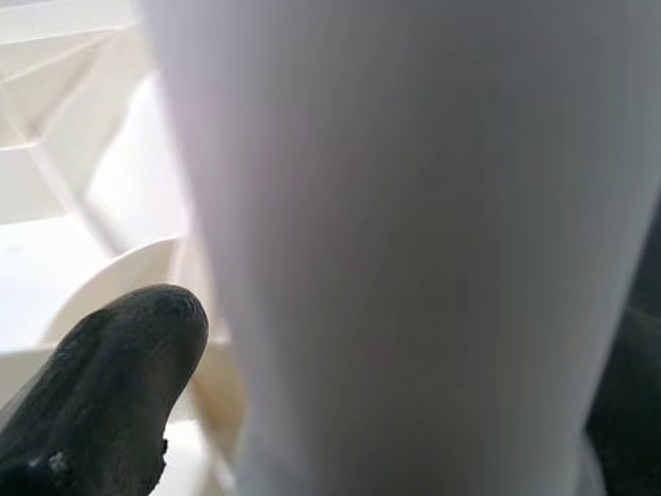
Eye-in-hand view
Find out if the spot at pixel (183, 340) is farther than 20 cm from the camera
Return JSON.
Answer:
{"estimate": false}
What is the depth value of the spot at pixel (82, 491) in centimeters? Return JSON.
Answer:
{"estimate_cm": 5.6}
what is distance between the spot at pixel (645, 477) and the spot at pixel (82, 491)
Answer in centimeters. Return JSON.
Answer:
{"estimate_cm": 6.2}
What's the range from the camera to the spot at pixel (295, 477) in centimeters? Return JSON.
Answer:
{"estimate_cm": 7.1}
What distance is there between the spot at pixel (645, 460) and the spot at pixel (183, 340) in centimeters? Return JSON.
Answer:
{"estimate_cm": 5.9}
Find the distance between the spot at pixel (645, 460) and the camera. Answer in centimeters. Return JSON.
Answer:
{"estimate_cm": 6.3}
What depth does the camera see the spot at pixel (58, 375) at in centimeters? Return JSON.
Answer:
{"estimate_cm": 6.6}
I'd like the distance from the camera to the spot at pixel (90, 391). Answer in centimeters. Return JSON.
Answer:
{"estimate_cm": 6.5}
